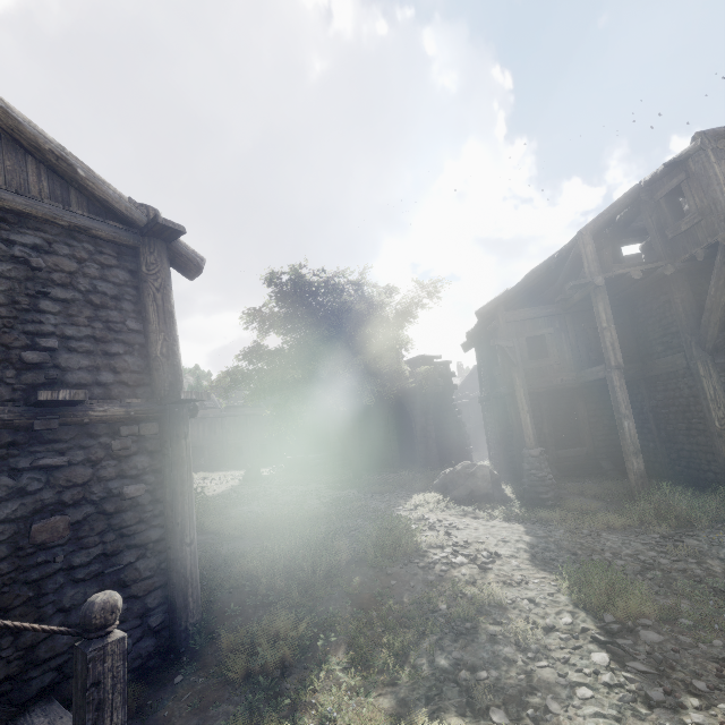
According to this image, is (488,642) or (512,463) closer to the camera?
(488,642)

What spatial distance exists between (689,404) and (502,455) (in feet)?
21.3

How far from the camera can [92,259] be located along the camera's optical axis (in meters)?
5.52

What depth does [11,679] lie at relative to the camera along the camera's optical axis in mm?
3932

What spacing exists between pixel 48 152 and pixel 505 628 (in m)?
9.31

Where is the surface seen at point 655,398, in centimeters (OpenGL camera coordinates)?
(1017, -124, -1259)

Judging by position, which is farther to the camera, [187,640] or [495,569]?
[495,569]

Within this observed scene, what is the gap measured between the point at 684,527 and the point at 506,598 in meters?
5.43

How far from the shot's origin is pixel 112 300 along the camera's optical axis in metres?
5.61

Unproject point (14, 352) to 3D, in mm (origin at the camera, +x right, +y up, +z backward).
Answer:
(-4332, 120, -4508)

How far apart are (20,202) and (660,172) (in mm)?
15353

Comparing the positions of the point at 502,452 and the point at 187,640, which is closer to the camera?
the point at 187,640

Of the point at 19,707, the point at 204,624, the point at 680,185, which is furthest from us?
the point at 680,185

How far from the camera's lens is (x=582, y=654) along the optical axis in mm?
4383

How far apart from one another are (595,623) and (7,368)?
8.29 m

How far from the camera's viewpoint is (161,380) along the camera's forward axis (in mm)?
5754

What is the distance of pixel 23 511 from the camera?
13.9ft

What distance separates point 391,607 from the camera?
5551 mm

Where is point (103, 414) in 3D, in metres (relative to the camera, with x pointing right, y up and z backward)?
(-3.61, -0.72, -5.05)

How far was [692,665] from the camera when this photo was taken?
401 centimetres

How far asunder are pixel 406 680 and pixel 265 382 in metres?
12.5

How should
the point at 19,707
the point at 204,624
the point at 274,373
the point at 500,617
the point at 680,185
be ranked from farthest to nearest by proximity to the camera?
the point at 274,373 > the point at 680,185 > the point at 204,624 > the point at 500,617 > the point at 19,707

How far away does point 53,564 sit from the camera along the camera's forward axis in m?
4.36
